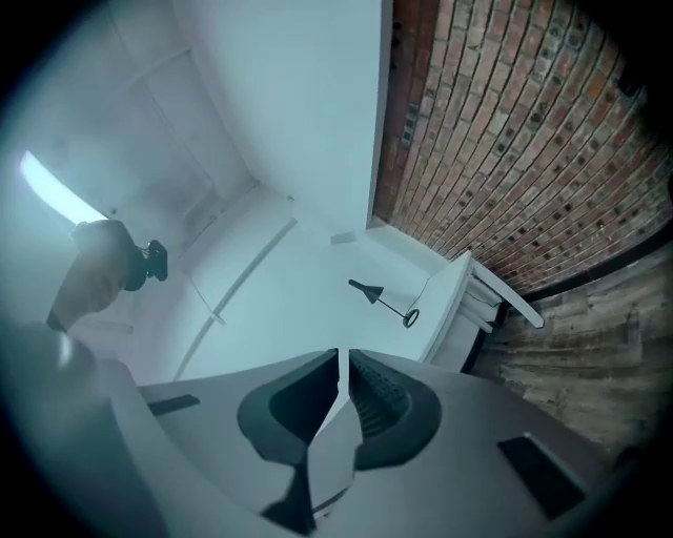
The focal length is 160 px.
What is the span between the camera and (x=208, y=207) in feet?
4.712

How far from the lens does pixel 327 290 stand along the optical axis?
4.024 ft

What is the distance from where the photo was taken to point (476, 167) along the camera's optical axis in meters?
0.483

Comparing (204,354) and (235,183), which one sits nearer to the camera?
(204,354)

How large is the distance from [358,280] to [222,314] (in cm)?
125.2

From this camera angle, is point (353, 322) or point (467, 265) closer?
point (467, 265)

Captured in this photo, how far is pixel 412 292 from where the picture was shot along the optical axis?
1.172 m

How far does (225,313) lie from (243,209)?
43.90 inches

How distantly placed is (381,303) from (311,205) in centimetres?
103.0

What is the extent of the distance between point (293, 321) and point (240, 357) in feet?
1.889

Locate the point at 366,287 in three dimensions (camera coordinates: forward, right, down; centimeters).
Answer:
(102.1, 14.9, 9.4)

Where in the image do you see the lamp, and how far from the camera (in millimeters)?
(372,293), 976 millimeters

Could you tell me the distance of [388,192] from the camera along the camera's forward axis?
0.944m

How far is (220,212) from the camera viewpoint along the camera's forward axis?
4.931 feet

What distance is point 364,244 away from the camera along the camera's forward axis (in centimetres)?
131.2

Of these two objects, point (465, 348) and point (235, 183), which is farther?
point (235, 183)

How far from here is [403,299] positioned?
1160 millimetres

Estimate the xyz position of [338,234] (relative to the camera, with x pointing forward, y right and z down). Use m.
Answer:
(1.232, -0.044, -0.301)
